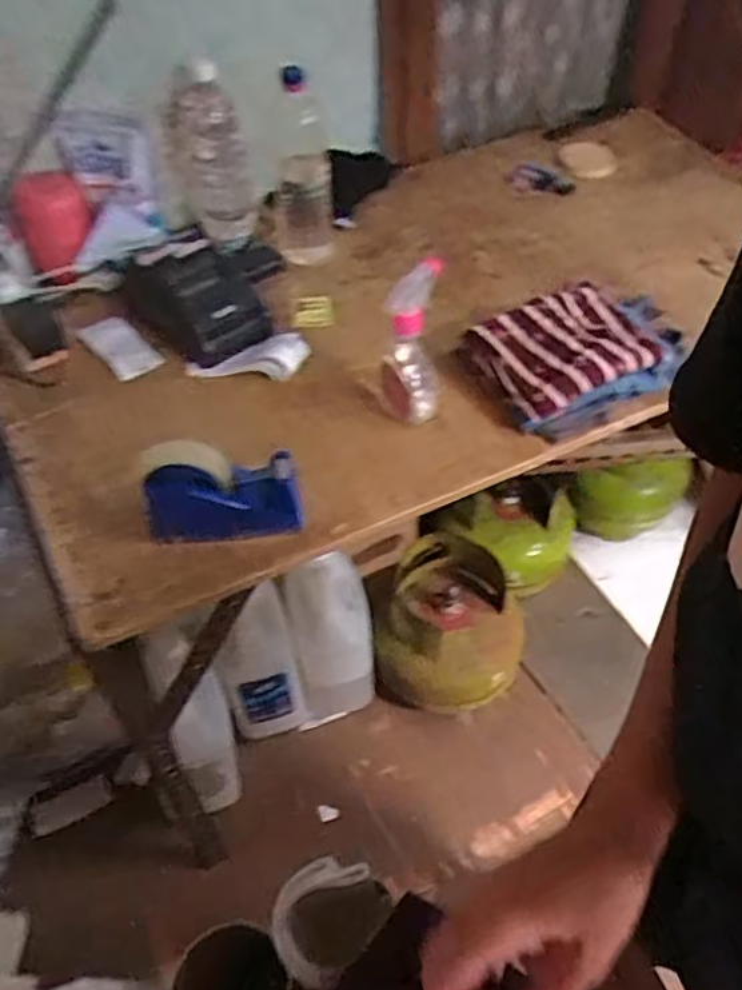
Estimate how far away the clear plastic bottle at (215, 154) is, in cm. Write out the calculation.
Opposite edges: (184, 64), (234, 249)
Real size ≈ 27.0 cm
Size in the image = √((234 - 184)² + (249 - 64)²) = 192 px
Focal length ≈ 770 px
Depth = focal length × real size / size in the image = 770 × 27.0 / 192 = 108.3 cm
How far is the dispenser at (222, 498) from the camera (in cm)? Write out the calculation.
Opposite edges: (142, 494), (299, 487)
Real size ≈ 16.7 cm
Size in the image = √((299 - 142)² + (494 - 487)²) = 157 px
Depth = focal length × real size / size in the image = 770 × 16.7 / 157 = 81.9 cm
